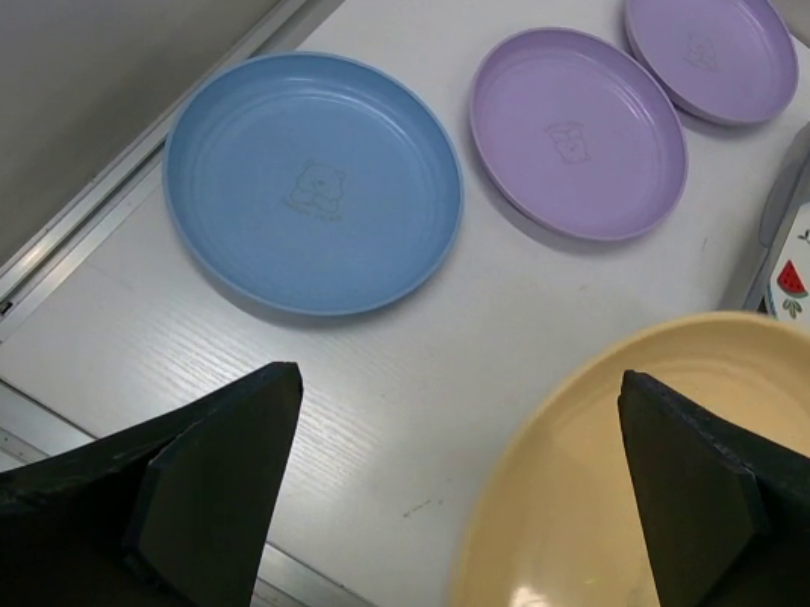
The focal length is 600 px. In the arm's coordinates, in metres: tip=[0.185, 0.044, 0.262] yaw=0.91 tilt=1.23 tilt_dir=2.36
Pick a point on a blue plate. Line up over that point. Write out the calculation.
Blue plate: at (314, 183)
Where the gripper would land: (342, 460)
Offset right in the image ≈ -0.035 m
Offset up in the image ≈ 0.189 m
Image right, in the arm's axes = (cos(yaw), sin(yaw)) = (cos(0.91), sin(0.91)) = (0.614, 0.790)
Image up, in the arm's axes = (-sin(yaw), cos(yaw)) = (-0.790, 0.614)
Move = offset right * image right + offset up * image up = -0.035 * (0.614, 0.790) + 0.189 * (-0.790, 0.614) = (-0.171, 0.088) m
Target = tip + move = (0.185, 0.044) + (-0.171, 0.088) = (0.014, 0.132) m
Length of the move = sqrt((-0.171)^2 + 0.088^2) = 0.192 m
Lined up already (within 0.02 m)? 0.192 >= 0.02, so no
